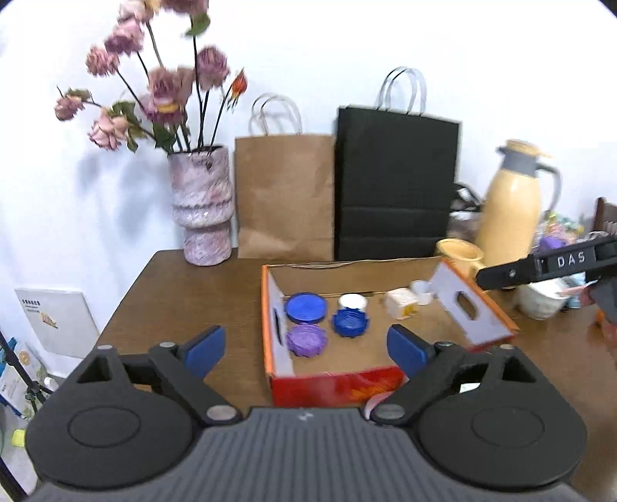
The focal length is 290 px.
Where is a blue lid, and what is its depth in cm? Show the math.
Position in the image: (350, 323)
Endpoints: (332, 322), (368, 322)
Size in the image = 368 - 332 = 36 px
True size ~ 5.2 cm
Depth = focal length * true size / size in the image = 290 * 5.2 / 36 = 41.9 cm
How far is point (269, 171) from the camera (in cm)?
56.4
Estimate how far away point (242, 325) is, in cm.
42.7
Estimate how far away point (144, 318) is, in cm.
42.1
